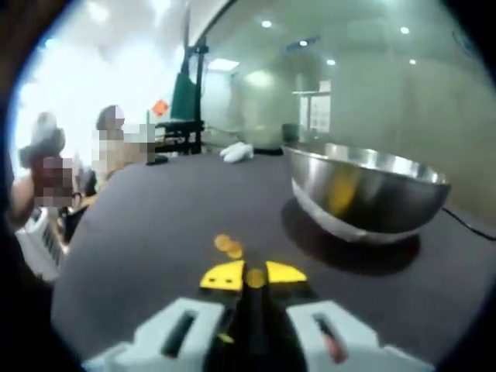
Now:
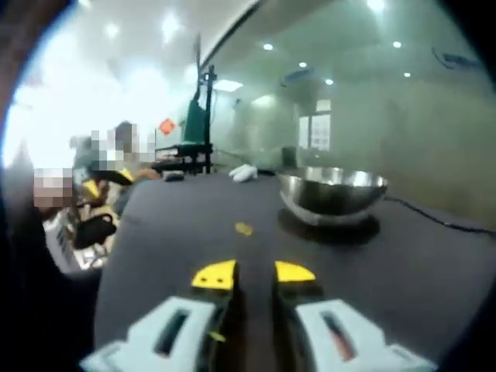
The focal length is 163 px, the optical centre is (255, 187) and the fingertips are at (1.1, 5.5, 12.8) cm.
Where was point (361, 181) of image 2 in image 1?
[403, 170]
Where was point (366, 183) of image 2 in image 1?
[410, 174]
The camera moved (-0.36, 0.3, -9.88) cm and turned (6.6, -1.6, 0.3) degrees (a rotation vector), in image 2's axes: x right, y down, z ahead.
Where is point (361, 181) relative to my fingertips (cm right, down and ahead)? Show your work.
Match in image 1: (403, 170)
Lens distortion: too large to triangulate
Depth by eye ≈ 28.0 cm
Right of the camera ≈ 21.6 cm
Down from the camera ≈ -1.2 cm
Offset = (right, down, depth) - fingertips = (21.6, -1.2, 28.0) - (1.1, 5.5, 12.8) = (20.5, -6.7, 15.2) cm
Would closing now pinch that exact spot? no
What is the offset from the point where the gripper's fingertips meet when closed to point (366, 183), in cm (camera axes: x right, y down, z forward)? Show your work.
Match in image 1: (410, 174)
Lens distortion: too large to triangulate
Depth by eye ≈ 26.3 cm
Right of the camera ≈ 21.7 cm
Down from the camera ≈ -0.8 cm
Offset = (right, down, depth) - fingertips = (21.7, -0.8, 26.3) - (1.1, 5.5, 12.8) = (20.6, -6.3, 13.5) cm
Would closing now pinch that exact spot? no
